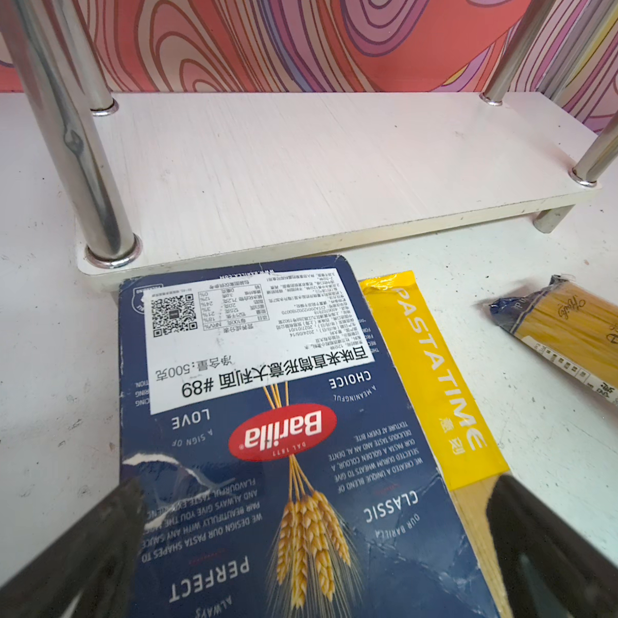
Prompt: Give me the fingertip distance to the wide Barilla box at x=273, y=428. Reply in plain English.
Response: The wide Barilla box is located 6.8 centimeters from the end effector's fingertips.

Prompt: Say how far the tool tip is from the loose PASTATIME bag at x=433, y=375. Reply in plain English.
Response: The distance separating the loose PASTATIME bag from the fingertips is 16.3 centimeters.

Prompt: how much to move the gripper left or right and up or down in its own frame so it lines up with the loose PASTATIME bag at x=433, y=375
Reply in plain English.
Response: The in-plane displacement from the gripper axis to the loose PASTATIME bag at x=433, y=375 amounts to 8.1 centimeters right and 6.0 centimeters down.

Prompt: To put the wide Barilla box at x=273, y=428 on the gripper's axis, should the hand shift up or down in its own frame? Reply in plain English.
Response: To aim directly at the wide Barilla box at x=273, y=428, the end effector must shift, in its own frame, down.

